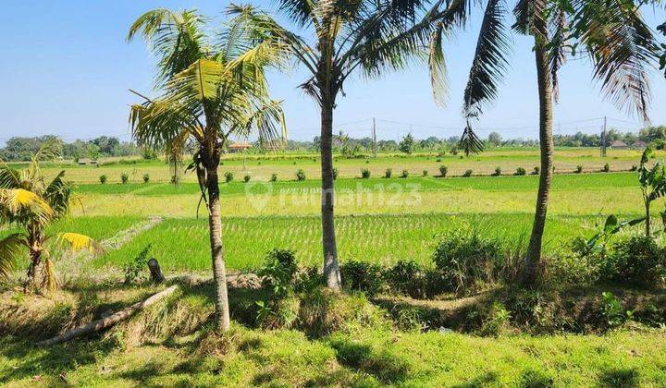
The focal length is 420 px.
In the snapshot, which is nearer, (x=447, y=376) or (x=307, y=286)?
(x=447, y=376)

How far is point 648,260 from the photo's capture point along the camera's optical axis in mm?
5938

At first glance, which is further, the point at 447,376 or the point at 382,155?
the point at 382,155

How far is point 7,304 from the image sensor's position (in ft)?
18.9

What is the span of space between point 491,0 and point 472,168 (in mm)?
34924

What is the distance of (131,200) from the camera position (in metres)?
20.7

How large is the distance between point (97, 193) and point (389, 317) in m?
23.7

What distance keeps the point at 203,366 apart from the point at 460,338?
9.60ft

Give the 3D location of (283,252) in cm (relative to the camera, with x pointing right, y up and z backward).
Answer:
(-74, -88, -637)

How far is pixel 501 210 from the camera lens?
1536 centimetres

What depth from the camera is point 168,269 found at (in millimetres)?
8320

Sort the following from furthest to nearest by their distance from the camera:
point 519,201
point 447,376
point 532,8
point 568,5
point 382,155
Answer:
point 382,155 → point 519,201 → point 532,8 → point 447,376 → point 568,5

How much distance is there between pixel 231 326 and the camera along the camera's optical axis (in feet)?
17.4

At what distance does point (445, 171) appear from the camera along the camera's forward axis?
32.1 m

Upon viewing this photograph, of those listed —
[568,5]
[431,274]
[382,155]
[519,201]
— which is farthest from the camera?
[382,155]

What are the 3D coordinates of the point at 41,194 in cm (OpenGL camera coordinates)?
(-427, -1, -621)

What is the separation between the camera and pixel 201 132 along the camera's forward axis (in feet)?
15.8

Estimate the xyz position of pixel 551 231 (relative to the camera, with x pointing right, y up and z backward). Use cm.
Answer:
(563, -96, -1093)

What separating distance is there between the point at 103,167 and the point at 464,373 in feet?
187

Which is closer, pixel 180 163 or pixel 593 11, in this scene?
pixel 593 11

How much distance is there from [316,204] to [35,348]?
14083 millimetres

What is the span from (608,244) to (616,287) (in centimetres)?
206

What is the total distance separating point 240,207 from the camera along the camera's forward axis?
17625 mm
